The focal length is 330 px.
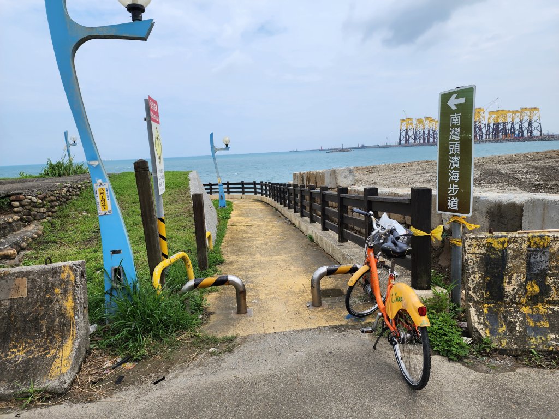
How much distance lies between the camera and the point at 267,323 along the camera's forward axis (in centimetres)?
394

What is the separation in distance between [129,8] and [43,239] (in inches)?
273

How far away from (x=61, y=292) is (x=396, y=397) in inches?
118

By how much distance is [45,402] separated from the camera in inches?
104

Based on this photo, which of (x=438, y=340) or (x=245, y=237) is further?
(x=245, y=237)

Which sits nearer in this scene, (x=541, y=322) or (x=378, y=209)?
(x=541, y=322)

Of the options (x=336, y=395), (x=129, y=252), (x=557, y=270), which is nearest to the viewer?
(x=336, y=395)

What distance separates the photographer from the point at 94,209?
36.4ft

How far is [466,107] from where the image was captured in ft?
10.6

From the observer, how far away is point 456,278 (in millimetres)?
3500

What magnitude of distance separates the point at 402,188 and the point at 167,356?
19.4 feet

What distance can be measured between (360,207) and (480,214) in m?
1.93

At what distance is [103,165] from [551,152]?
1068cm

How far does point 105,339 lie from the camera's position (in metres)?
3.44

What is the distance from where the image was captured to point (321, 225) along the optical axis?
854 centimetres

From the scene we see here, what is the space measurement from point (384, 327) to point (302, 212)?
7955 millimetres

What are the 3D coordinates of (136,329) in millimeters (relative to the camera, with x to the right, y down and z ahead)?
(-1499, 1253, 3502)

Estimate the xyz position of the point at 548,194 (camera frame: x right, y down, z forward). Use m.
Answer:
(3.34, -0.19, 4.15)

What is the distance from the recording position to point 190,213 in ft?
35.6

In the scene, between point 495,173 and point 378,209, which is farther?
point 495,173

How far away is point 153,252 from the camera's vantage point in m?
4.19

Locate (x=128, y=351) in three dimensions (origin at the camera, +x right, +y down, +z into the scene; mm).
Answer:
(-1499, 1407, 3324)

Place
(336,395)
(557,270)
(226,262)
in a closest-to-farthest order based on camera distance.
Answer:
(336,395) < (557,270) < (226,262)
